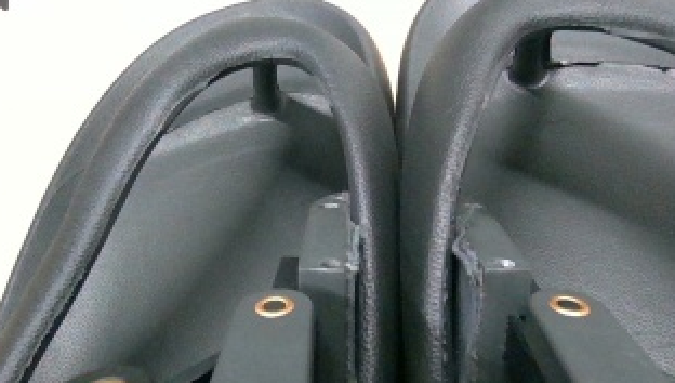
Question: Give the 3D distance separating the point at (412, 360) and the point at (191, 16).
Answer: approx. 229 mm

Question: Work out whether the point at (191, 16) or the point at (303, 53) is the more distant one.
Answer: the point at (191, 16)

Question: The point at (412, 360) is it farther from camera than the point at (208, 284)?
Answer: no

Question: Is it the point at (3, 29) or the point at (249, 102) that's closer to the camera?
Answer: the point at (249, 102)

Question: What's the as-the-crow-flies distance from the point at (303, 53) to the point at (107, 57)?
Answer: approx. 170 mm

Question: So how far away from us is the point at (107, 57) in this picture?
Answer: approx. 251 mm

